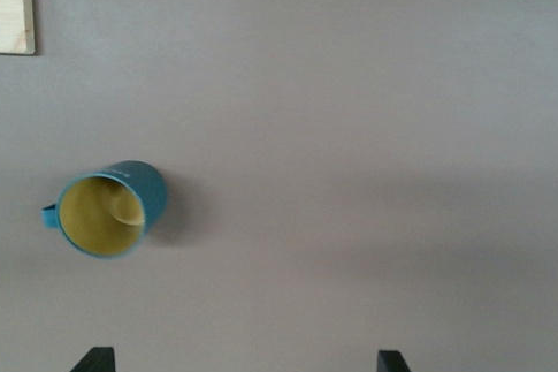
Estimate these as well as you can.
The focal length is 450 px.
Camera's-eye view: which sideways move, left or right, would risk hitting the cup?
Left.

From the camera's view, is it false that the cup is to the right of the gripper?
Yes.

